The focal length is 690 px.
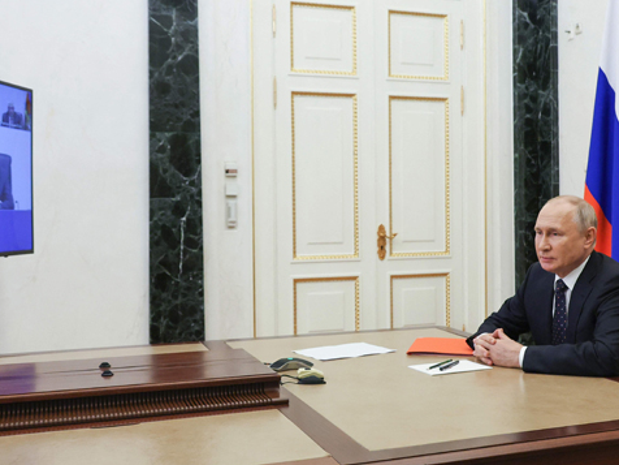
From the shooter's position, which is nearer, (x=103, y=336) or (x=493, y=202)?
(x=103, y=336)

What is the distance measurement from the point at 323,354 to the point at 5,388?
1.01 meters

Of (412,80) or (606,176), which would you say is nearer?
(606,176)

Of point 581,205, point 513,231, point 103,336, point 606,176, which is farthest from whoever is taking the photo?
point 513,231

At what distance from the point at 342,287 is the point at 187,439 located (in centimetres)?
348

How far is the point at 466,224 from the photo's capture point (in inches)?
201

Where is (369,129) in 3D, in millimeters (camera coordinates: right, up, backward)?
(428, 725, -4861)

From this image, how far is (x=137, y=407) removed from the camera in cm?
158

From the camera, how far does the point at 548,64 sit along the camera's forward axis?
4961 millimetres

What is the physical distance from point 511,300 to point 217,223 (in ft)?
7.87

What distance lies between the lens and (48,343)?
4233 millimetres

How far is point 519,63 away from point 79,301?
345cm

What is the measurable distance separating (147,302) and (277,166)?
124 cm

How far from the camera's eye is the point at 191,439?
1.40 metres

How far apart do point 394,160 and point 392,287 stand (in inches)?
35.7

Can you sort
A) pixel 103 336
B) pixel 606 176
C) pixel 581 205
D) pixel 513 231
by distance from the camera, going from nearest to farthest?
pixel 581 205, pixel 606 176, pixel 103 336, pixel 513 231

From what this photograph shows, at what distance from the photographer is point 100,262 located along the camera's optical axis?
4.32m

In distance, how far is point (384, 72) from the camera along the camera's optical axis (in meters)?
4.88

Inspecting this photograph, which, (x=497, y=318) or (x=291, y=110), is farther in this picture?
(x=291, y=110)

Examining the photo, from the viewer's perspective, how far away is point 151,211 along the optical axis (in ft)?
14.2

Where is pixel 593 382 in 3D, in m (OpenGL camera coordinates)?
(0.79, -0.42, -1.89)

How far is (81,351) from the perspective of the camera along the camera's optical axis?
229 cm

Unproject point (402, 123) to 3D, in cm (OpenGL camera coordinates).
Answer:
(67, 78, -493)
